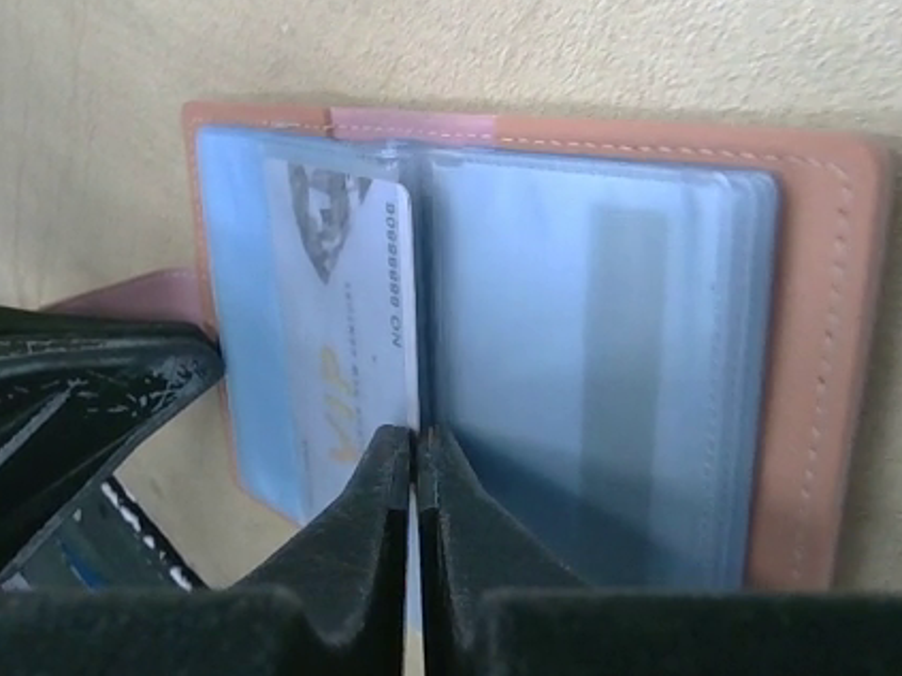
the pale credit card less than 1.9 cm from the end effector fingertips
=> no
